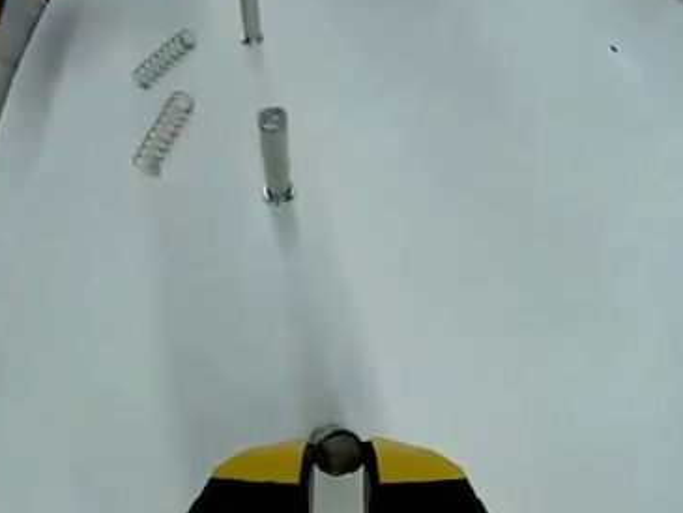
* **extra camera distance the spot at pixel (191, 64) compared to the spot at pixel (43, 390) (centimeters):** 8.8
* **the spot at pixel (135, 68) depth estimate (centimeters):** 23.2
* **the spot at pixel (541, 32) depth (centimeters):** 29.9
* **range to the spot at pixel (450, 231) (centimeters):** 20.0
* **closer one (the spot at pixel (401, 251), the spot at pixel (502, 128)):** spot at pixel (401, 251)
* **the spot at pixel (135, 68) / the spot at pixel (541, 32) distance (centimeters):** 35.1
